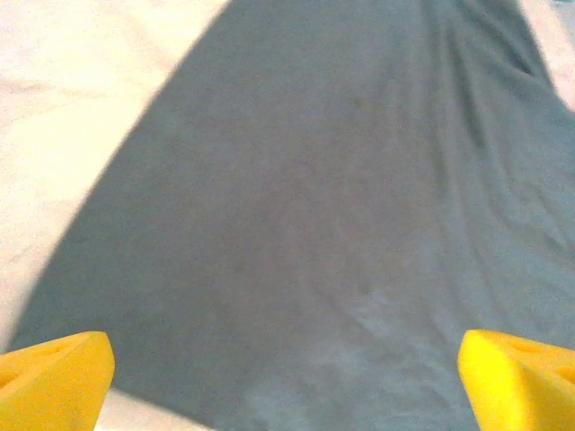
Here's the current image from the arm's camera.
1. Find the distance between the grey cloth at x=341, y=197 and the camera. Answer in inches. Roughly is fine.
around 11 inches
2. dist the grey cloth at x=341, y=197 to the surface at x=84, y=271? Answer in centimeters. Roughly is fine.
around 18 centimeters
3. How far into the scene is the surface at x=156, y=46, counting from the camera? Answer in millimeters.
around 208 millimeters
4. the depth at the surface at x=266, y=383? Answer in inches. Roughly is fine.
around 10 inches
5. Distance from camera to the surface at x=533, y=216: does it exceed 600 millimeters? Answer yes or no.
no
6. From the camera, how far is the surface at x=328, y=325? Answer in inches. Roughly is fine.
around 10 inches
